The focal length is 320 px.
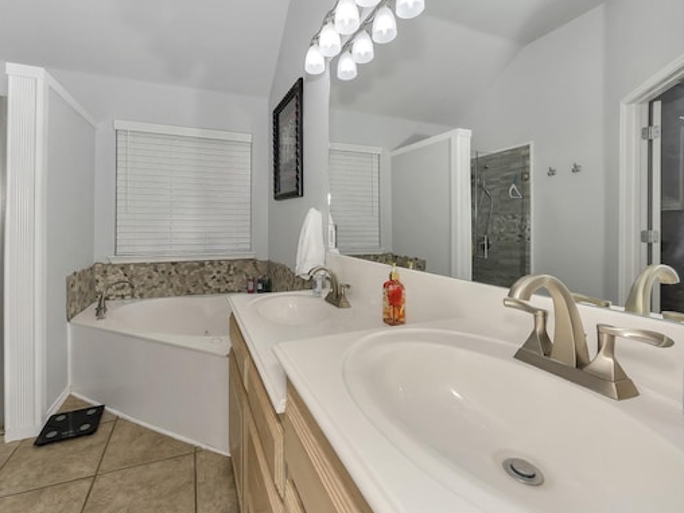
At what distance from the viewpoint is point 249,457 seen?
98cm

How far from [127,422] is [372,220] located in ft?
5.79

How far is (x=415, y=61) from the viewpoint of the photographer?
114 cm

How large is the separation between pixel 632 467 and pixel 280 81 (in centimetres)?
263

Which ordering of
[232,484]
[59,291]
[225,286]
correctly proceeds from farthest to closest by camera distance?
[225,286], [59,291], [232,484]

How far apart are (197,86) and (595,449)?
3.02 m

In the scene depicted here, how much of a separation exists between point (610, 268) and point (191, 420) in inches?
70.0

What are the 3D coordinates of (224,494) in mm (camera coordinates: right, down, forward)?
(-506, 1002, 1336)

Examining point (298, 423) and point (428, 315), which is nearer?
point (298, 423)

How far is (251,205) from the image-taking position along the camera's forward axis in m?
2.77

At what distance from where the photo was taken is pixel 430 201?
1.10 meters

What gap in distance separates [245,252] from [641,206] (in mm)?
2541

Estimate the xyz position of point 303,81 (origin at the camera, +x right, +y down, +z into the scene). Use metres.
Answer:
(-0.25, -1.06, 1.92)

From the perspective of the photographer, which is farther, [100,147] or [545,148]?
[100,147]

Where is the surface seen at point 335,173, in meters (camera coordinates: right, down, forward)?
(-0.04, -0.40, 1.53)

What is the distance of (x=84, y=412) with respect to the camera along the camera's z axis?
5.73ft

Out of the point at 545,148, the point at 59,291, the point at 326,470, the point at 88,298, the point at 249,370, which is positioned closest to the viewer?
the point at 326,470

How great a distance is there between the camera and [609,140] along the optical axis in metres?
0.67

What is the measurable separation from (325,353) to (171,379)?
1.35 metres

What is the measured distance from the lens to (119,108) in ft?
7.51

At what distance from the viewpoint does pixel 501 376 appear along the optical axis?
653 mm

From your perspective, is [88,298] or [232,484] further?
[88,298]

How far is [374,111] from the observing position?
4.21 feet
